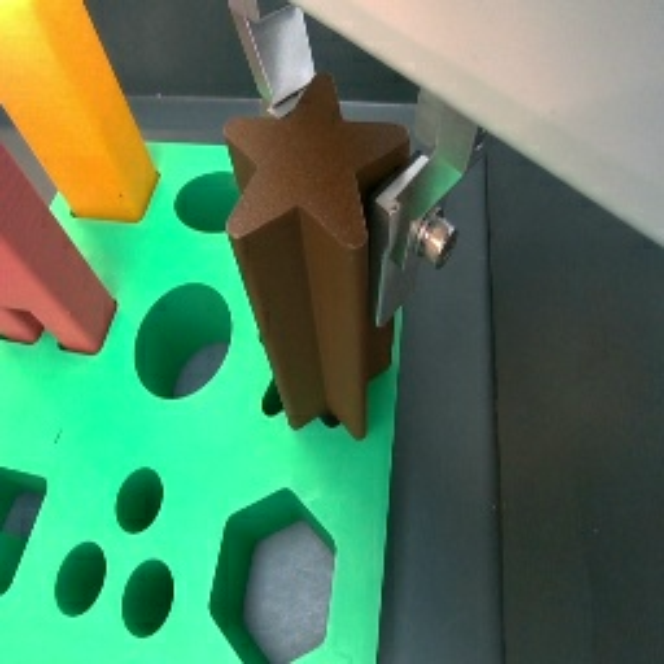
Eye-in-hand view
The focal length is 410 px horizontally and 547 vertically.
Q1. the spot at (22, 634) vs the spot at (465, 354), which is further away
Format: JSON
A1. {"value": "spot at (465, 354)"}

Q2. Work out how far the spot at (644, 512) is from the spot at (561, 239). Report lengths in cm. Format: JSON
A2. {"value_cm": 11.5}

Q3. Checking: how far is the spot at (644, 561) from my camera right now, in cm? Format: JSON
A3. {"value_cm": 15.1}

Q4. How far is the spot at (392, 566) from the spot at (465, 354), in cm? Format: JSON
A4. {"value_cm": 10.5}

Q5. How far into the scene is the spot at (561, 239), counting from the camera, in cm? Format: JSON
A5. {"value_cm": 22.5}

